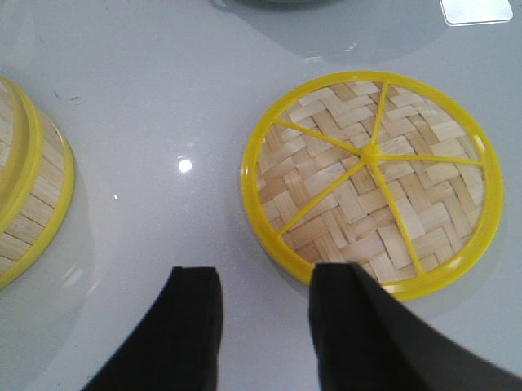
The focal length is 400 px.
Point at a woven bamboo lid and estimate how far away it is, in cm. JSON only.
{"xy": [371, 182], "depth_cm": 32.7}
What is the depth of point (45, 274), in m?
0.358
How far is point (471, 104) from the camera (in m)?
0.397
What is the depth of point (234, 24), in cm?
47.3
